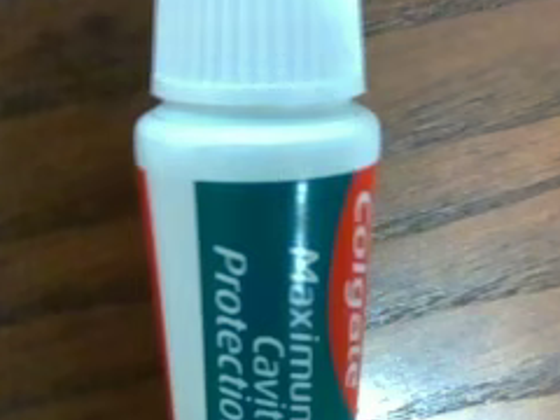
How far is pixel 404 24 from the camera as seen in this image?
8.3cm

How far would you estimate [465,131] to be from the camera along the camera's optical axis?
3.43 inches

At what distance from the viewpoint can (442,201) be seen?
8.8 cm

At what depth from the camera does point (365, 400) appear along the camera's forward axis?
0.092 m

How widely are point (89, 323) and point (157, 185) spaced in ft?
0.096

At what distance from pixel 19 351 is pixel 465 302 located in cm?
5.2

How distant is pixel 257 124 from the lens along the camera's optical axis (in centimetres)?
5.9

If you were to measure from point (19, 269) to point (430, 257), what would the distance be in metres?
0.047

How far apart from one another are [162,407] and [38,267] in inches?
0.86

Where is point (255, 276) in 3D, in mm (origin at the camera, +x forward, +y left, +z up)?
(60, 2, -5)

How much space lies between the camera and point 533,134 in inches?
3.50

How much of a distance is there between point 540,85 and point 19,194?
58mm

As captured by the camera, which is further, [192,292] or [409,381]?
[409,381]

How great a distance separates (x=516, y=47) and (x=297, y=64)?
37mm

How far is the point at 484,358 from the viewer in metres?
0.094

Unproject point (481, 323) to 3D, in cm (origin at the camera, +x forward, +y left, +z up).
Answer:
(9.3, -2.5, -1.4)

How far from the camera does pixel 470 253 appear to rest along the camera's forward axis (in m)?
0.091

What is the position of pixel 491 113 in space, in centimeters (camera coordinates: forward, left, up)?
(8.7, -2.3, 1.1)

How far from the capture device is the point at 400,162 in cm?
8.6

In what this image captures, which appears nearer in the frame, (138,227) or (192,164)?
(192,164)

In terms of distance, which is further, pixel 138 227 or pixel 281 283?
pixel 138 227
